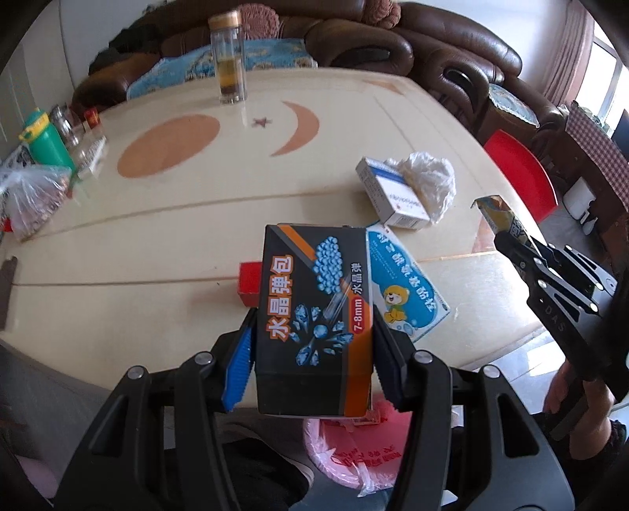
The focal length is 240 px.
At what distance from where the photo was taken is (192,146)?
12.94 inches

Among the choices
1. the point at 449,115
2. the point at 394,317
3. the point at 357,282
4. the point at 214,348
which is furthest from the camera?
the point at 449,115

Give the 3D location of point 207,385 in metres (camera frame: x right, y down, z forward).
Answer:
(-0.035, 0.044, 0.066)

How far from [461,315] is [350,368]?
0.588 feet

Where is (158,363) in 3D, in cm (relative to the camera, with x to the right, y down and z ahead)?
(-14.1, 10.0, 16.8)

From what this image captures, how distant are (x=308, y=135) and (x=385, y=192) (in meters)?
0.188

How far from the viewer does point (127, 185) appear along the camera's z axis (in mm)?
282

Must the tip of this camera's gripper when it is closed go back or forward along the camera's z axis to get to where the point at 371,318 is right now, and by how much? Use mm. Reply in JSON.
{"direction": "back", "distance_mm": 29}

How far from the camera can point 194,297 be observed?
20.5 cm

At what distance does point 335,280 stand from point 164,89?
81.9 centimetres

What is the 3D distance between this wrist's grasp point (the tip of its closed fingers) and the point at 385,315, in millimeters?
79

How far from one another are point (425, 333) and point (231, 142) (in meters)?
0.360

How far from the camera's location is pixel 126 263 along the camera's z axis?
0.217 meters

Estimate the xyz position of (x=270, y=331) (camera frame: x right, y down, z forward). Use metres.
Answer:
(-0.019, 0.033, 0.097)

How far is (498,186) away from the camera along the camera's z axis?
1.091 feet

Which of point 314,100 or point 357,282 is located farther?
point 314,100

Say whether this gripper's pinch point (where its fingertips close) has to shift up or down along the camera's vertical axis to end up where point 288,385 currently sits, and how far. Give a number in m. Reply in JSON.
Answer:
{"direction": "down", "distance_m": 0.020}

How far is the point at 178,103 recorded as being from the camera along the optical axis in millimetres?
436

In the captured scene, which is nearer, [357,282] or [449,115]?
[357,282]

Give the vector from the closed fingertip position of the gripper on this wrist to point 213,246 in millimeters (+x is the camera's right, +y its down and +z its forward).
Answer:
(-104, -41, 105)

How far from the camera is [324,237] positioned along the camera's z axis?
11.5cm

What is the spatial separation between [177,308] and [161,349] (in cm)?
4.3

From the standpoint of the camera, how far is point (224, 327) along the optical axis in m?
0.194

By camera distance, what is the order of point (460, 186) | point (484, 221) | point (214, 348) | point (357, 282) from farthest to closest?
1. point (460, 186)
2. point (484, 221)
3. point (357, 282)
4. point (214, 348)

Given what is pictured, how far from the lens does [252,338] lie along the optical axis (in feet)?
0.322

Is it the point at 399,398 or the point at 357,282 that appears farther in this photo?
the point at 357,282

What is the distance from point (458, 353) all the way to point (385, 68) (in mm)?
1184
